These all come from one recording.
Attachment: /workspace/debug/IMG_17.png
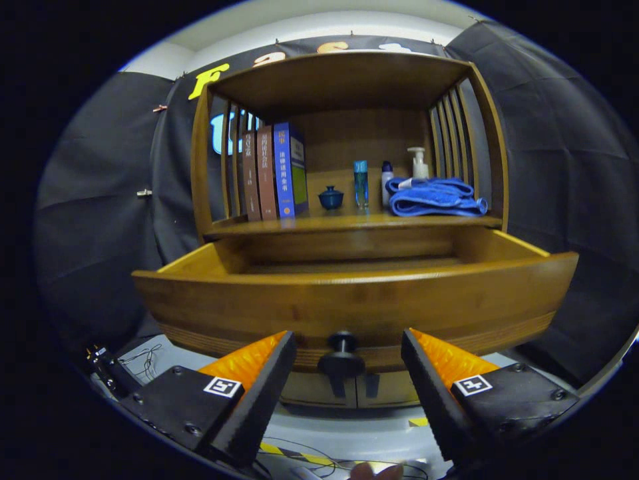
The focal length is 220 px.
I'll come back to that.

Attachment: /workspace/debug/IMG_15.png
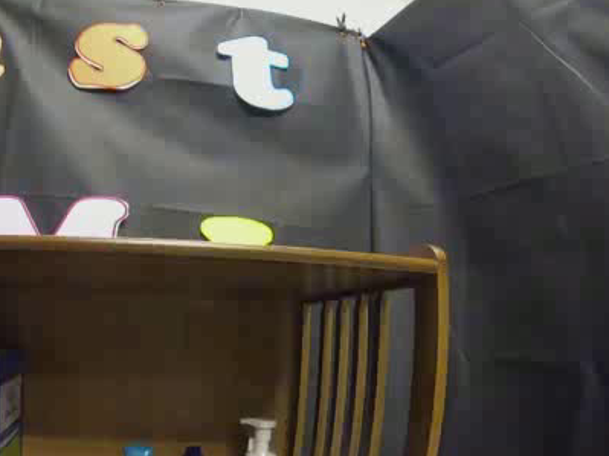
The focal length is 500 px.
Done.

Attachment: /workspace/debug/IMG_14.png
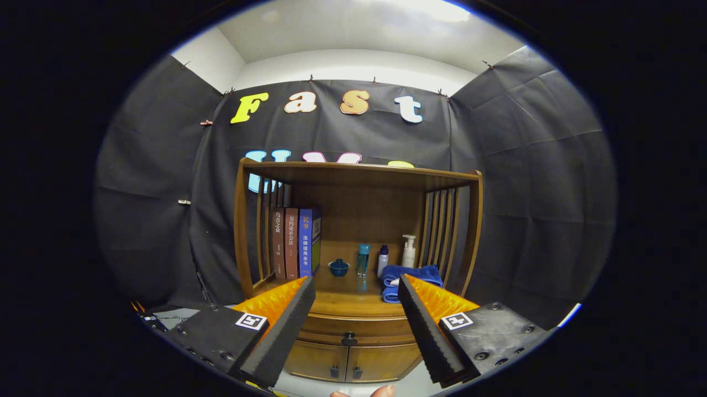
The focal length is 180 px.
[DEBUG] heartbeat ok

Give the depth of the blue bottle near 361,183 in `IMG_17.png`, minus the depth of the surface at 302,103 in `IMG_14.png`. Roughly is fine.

-0.59 m

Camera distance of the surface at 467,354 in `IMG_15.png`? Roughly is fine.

1.01 m

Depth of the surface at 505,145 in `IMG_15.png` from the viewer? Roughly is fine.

1.07 m

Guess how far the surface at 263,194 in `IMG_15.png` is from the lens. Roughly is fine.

1.23 m

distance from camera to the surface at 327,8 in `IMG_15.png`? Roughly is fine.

1.77 m

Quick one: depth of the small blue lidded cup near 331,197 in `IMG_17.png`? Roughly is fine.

0.55 m

